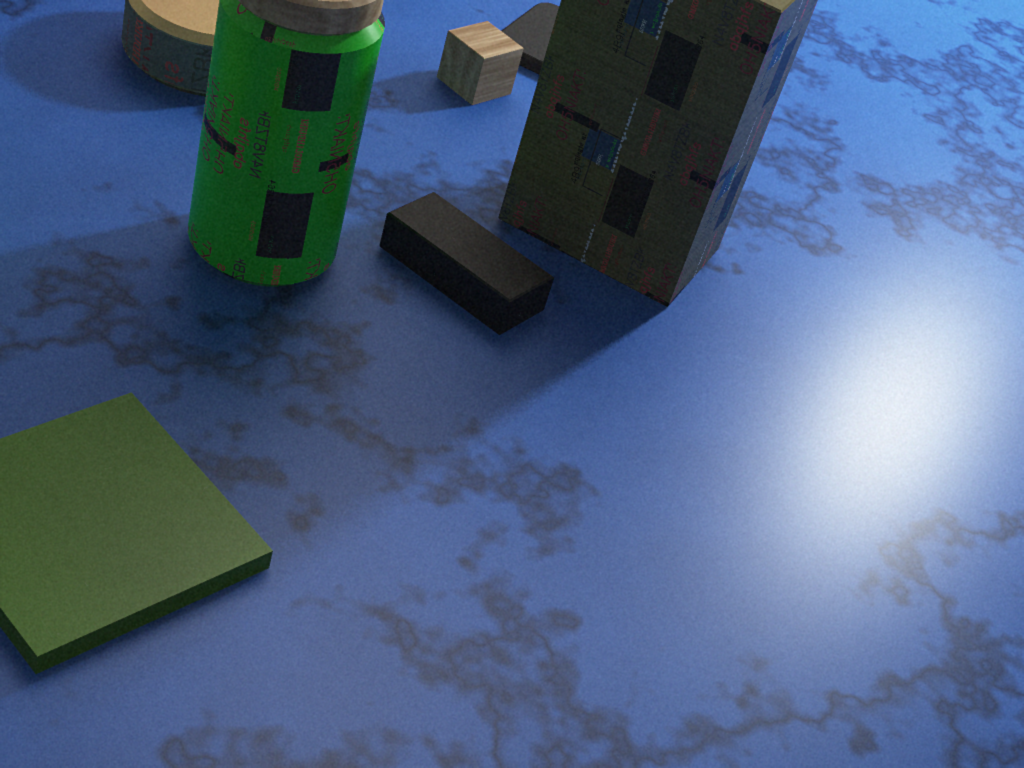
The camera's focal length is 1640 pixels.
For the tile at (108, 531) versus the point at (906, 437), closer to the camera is the tile at (108, 531).
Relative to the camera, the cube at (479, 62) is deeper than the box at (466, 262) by 0.13m.
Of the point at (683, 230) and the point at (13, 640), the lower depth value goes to the point at (13, 640).
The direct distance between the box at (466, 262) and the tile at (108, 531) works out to 0.22m.
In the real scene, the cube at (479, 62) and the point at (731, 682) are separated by 0.38m, point to point.
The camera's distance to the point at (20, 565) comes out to 0.55m.
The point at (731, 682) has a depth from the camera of 0.60m.
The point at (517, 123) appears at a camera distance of 0.86m.
